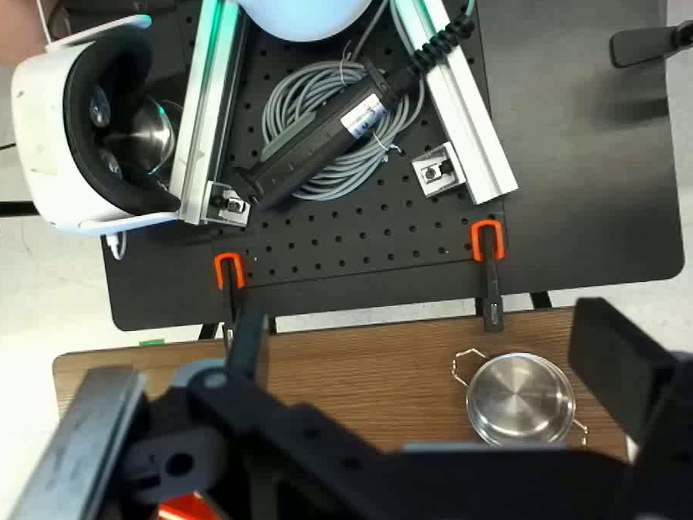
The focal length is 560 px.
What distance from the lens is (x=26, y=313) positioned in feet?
5.03

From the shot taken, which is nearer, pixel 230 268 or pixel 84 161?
pixel 84 161

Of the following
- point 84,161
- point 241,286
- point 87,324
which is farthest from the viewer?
point 87,324

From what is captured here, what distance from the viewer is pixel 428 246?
0.58 m

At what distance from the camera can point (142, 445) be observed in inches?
4.05

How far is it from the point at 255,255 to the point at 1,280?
1262mm

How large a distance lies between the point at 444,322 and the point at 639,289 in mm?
847

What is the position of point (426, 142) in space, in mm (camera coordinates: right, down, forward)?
(80, -119, 574)

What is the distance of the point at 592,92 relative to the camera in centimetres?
54.8

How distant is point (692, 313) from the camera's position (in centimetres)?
122.8

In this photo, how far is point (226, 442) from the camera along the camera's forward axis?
0.336 ft

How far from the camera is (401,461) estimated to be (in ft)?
0.28

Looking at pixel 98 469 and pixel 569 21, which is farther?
pixel 569 21

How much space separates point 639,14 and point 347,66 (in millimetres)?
278

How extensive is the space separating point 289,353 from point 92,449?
0.54 m

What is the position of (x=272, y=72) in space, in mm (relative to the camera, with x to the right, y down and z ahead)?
(-78, -199, 595)

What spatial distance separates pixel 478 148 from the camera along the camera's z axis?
0.55 meters

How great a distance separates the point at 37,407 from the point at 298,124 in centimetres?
139.1

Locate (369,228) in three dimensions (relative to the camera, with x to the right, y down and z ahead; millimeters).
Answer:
(24, -33, 592)

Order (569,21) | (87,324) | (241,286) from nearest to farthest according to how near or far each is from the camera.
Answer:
(569,21), (241,286), (87,324)

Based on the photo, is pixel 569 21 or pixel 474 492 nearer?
pixel 474 492

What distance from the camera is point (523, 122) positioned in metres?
0.56

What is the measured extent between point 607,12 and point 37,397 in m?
1.62
